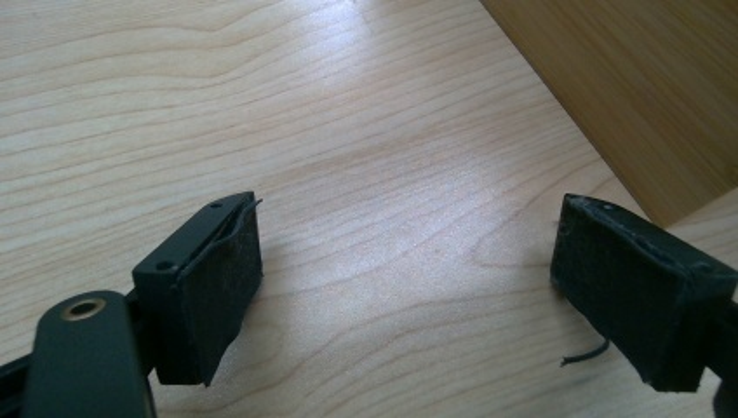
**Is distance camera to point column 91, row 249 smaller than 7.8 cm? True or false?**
false

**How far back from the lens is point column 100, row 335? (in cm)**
5.6 cm, roughly.

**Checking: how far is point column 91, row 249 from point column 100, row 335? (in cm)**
Straight line: 6.4 cm.

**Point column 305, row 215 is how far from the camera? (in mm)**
I'd say 111 mm.

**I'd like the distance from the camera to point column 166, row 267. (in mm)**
About 63 mm.

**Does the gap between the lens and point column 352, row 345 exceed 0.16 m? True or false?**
false

